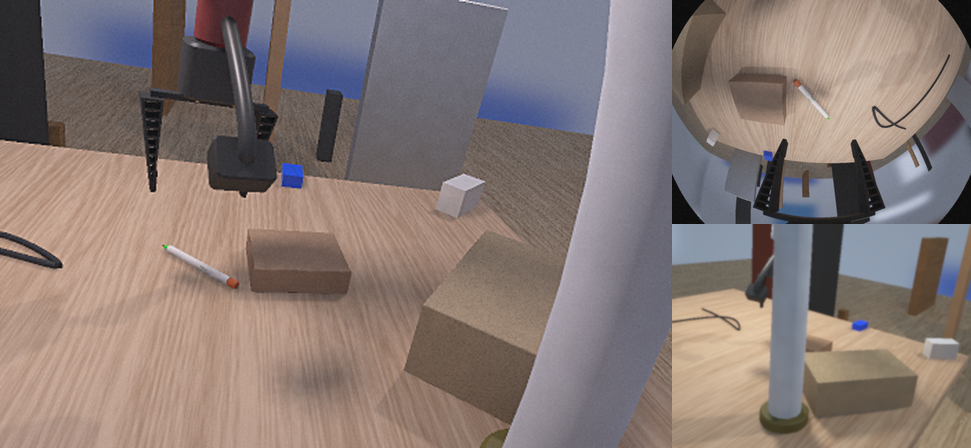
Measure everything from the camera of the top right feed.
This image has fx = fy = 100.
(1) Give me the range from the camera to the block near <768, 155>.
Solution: Maybe 31.8 cm.
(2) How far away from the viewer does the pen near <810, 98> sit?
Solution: Its depth is about 17.6 cm.
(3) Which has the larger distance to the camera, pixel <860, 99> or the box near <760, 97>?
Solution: Pixel <860, 99> is more distant.
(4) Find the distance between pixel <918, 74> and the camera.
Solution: It's 15.1 cm away.
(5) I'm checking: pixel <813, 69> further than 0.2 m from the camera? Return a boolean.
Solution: false
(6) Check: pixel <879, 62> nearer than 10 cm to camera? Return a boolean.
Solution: false
